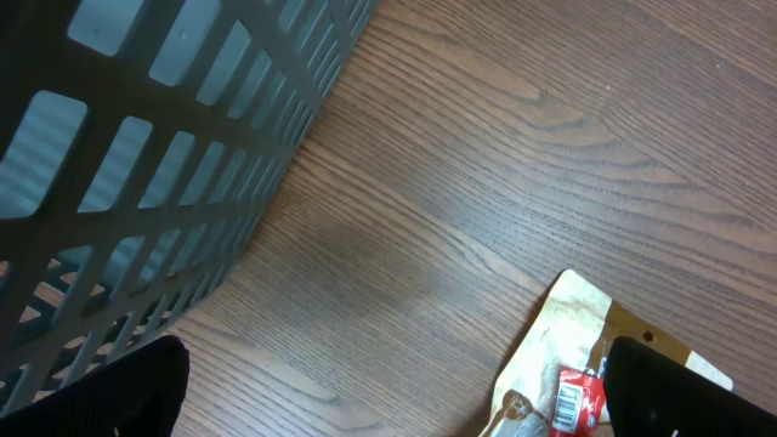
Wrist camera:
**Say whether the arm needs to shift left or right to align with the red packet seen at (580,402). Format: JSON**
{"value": "right"}

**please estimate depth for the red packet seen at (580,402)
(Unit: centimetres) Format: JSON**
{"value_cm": 28.1}

